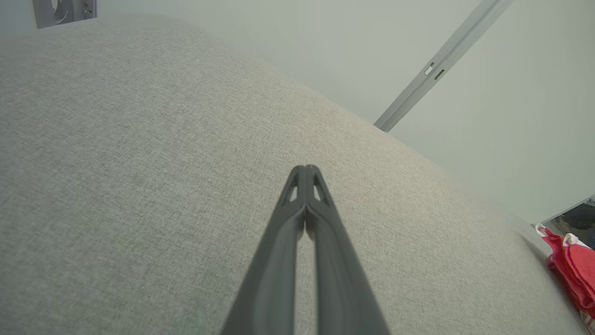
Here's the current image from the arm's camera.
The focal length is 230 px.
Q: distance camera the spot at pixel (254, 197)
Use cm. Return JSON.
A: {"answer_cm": 19.4}
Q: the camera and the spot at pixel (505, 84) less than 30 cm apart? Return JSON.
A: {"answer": false}
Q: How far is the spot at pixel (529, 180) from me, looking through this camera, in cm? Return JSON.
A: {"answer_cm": 88.1}
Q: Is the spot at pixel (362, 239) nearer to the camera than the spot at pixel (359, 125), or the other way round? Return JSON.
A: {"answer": "spot at pixel (362, 239)"}
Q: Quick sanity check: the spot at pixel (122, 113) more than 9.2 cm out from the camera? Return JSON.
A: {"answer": true}
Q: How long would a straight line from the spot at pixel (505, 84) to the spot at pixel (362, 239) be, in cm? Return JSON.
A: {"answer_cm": 79.4}
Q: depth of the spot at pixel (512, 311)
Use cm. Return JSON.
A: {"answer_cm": 25.4}
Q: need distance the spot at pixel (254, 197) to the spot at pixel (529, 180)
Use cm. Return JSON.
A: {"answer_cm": 119.8}
